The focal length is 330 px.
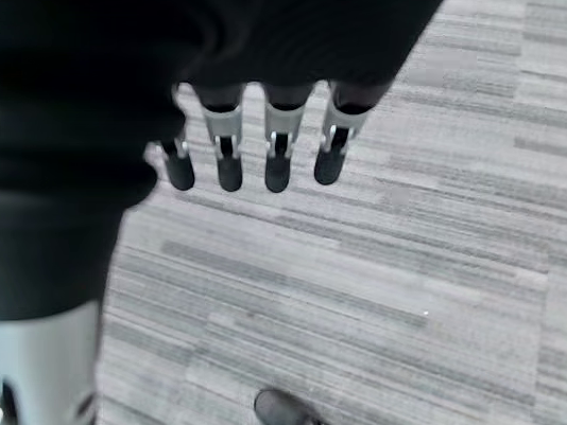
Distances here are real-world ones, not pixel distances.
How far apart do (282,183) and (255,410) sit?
0.457 meters

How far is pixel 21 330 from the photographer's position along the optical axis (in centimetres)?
5.5

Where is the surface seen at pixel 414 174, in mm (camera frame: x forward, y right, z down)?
(662, 245, -70)

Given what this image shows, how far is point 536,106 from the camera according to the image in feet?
2.335

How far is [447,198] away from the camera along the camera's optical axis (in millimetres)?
635

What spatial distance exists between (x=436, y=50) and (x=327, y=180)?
781 millimetres

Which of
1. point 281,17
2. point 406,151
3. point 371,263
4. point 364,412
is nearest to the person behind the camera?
point 281,17

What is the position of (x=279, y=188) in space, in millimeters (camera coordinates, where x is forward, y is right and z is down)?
(193, -2, -14)

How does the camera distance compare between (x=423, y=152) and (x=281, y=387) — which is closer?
(x=281, y=387)

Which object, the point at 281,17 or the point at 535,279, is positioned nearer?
the point at 281,17

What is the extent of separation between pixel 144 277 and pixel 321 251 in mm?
338

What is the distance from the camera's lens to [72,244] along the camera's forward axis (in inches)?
2.24

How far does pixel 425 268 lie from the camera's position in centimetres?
58.1

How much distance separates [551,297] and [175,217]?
65.8 cm

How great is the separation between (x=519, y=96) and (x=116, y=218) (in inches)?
33.87

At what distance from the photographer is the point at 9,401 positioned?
58 millimetres

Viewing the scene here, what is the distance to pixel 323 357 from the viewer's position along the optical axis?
53.4 cm

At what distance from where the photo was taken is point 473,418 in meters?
0.484

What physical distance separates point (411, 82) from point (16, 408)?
839 millimetres

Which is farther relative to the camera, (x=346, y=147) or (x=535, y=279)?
(x=535, y=279)

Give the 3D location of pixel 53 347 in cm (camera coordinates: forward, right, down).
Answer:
(6.0, -4.4, 2.6)

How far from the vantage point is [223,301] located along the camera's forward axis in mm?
587

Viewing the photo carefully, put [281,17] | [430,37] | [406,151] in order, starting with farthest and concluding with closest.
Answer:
1. [430,37]
2. [406,151]
3. [281,17]
